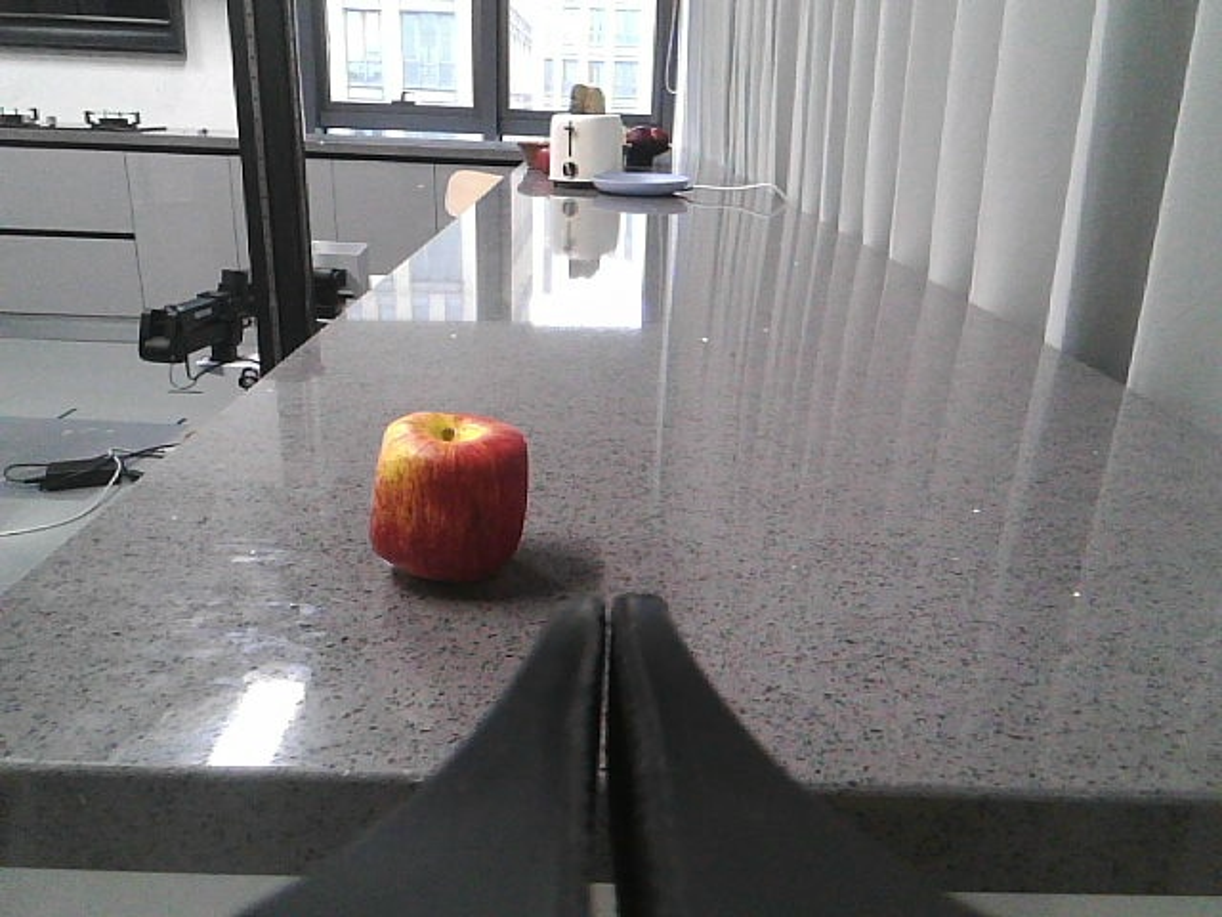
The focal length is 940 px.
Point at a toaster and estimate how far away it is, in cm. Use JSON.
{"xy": [587, 144], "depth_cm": 219.4}
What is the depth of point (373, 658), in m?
0.344
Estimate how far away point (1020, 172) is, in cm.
96.2
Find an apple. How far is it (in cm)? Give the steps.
Position in the image: (453, 497)
Opposite edges: (443, 579), (456, 413)
Size in the image = sqrt((456 - 443)**2 + (579 - 413)**2) = 167 px
True size ~ 7.3 cm
Distance = focal length * true size / size in the image = 940 * 7.3 / 167 = 41.1 cm
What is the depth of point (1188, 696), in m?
0.344
